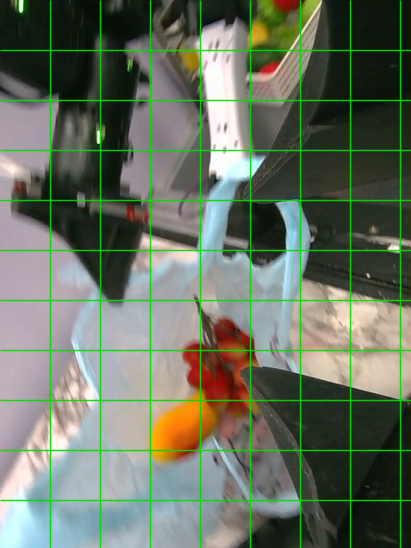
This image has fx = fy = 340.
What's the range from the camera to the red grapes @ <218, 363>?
From the viewpoint of this photo, the red grapes @ <218, 363> is 18.6 inches away.
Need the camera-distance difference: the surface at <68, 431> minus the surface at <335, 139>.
Behind the surface at <335, 139>, at a greater camera distance, sits the surface at <68, 431>, by 20.7 inches.
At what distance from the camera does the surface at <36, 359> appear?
The surface at <36, 359> has a depth from the camera of 25.2 inches.
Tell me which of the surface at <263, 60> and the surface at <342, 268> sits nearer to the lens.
When the surface at <263, 60> and the surface at <342, 268> are compared by distance to the camera, the closer is the surface at <342, 268>.
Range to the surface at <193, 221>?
The distance between the lens and the surface at <193, 221> is 27.1 inches.
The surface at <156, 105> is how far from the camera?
Along the camera's viewing axis, the surface at <156, 105> is 28.4 inches out.
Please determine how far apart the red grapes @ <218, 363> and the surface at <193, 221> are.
The 3D distance between the red grapes @ <218, 363> and the surface at <193, 221> comes to 12.6 inches.
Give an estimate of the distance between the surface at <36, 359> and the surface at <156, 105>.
Measured in 3D, the distance from the surface at <36, 359> to the surface at <156, 105> is 22.7 inches.
